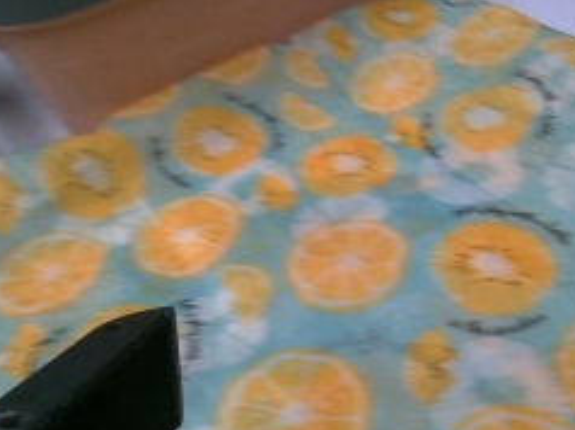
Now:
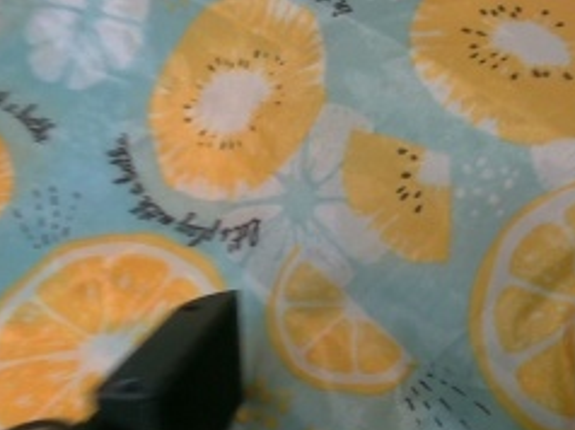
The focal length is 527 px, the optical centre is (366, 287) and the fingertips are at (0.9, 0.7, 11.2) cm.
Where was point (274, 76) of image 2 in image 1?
out of view
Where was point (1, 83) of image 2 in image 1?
[531, 207]
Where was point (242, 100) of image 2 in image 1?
out of view
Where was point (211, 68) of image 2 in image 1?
out of view
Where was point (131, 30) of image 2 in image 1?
out of view
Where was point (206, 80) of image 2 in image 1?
out of view
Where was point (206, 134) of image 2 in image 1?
out of view
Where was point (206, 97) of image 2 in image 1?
out of view
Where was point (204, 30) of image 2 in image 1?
out of view
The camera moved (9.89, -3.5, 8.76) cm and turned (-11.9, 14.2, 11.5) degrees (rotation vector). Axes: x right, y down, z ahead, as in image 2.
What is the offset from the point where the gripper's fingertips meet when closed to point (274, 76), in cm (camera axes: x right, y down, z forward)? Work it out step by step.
In image 1: out of view, so can't triangulate
Estimated depth ≈ 11.7 cm
Right of the camera = (x − centre x) × depth / focal length = (274 − 366) × 11.7 / 527 = -2.0 cm
Down from the camera = (y − centre y) × depth / focal length = (76 − 287) × 11.7 / 527 = -4.7 cm
From the fingertips = (right, down, depth) − fingertips = (-2.0, -4.7, 11.7) − (0.9, 0.7, 11.2) = (-2.9, -5.4, 0.5) cm
Between the fingers? no
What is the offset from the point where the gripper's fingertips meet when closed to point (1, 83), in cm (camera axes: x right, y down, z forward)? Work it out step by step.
In image 1: (531, 207)
Lens distortion: small
Without the rotation = (531, 207) rotated by (11.9, -14.2, -11.5) degrees = (371, 76)
Parallax in x = 371 − 1 = 370 px
Pixels from centre = 371 − 366 = 5 px
Depth = (focal length × move right − pixels from centre × move ahead) / parallax = (527 × 9.89 − 5 × 8.76) / 370 = (5212.03 − 43.8) / 370 = 5168.23 / 370 = 14.0 cm
Right of the camera = (x − centre x) × depth / focal length = (1 − 366) × 14.0 / 527 = -9.7 cm
Down from the camera = (y − centre y) × depth / focal length = (83 − 287) × 14.0 / 527 = -5.4 cm
From the fingertips = (right, down, depth) − fingertips = (-9.7, -5.4, 14.0) − (0.9, 0.7, 11.2) = (-10.6, -6.1, 2.8) cm
Between the fingers? no
